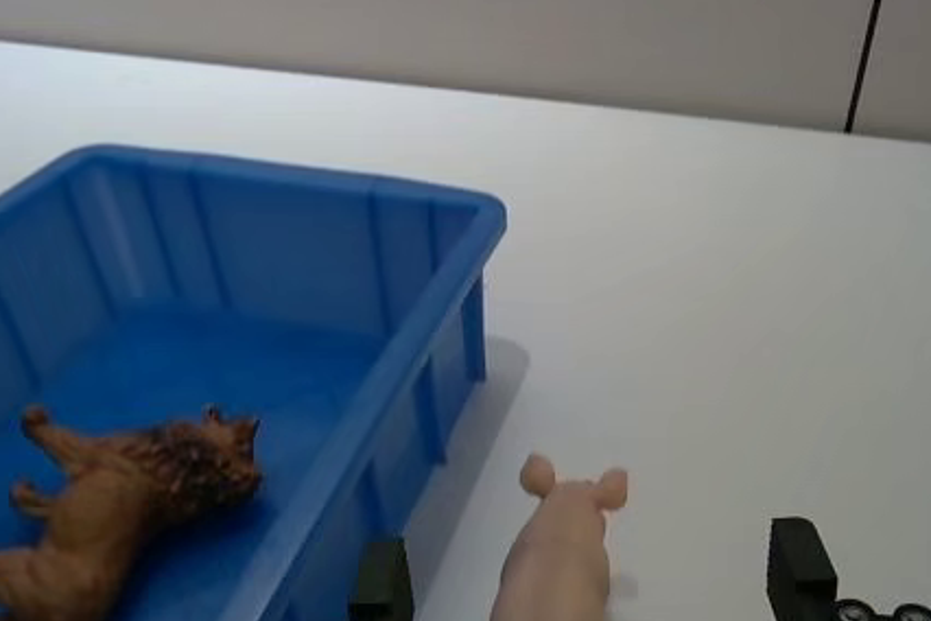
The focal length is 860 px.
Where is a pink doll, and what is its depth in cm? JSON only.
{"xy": [551, 606], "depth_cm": 20.4}
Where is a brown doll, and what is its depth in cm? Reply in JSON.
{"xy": [88, 530], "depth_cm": 24.1}
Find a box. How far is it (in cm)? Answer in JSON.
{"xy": [427, 355], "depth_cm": 25.5}
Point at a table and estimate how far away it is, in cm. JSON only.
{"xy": [918, 355], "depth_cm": 36.3}
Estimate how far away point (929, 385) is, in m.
0.35
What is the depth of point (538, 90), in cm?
57.2
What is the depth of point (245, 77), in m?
0.58
